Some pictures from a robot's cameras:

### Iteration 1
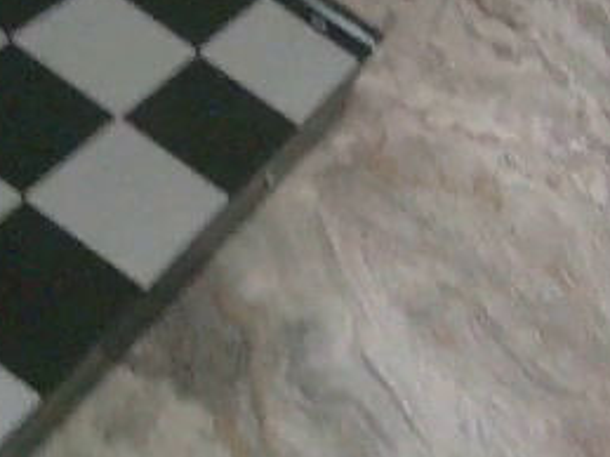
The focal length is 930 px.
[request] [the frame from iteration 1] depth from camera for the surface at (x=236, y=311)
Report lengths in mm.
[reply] 294 mm

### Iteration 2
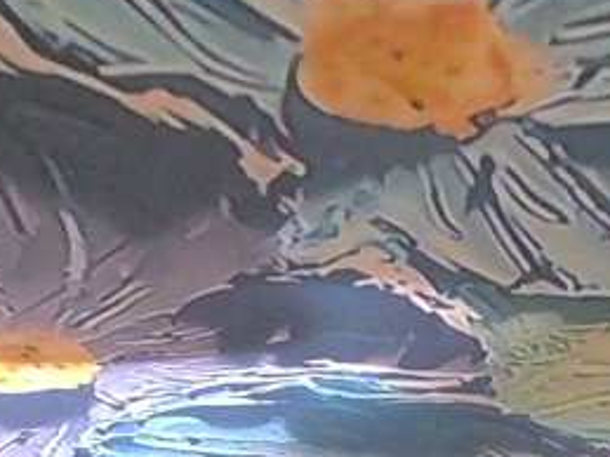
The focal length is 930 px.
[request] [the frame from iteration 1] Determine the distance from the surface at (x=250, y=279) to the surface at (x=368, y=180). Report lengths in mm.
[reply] 67 mm

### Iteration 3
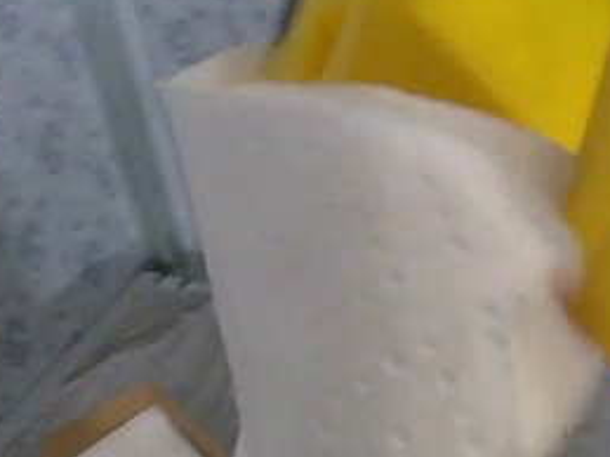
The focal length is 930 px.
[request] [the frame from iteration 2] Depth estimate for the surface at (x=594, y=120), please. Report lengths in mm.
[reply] 72 mm
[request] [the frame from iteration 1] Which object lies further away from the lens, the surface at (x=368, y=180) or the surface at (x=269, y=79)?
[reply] the surface at (x=368, y=180)
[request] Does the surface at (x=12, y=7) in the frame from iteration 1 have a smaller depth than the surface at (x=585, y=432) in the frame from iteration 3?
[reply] yes
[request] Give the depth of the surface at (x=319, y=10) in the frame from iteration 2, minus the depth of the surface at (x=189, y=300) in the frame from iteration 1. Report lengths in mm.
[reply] -227 mm
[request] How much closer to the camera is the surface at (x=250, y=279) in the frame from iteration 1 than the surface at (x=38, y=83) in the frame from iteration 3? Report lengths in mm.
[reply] 508 mm
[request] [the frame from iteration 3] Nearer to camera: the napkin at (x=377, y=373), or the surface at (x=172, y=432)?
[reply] the napkin at (x=377, y=373)
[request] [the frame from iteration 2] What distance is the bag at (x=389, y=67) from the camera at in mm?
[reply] 69 mm
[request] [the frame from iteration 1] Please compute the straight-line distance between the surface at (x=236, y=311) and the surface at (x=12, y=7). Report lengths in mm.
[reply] 114 mm
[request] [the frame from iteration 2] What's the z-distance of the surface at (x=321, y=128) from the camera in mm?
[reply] 75 mm
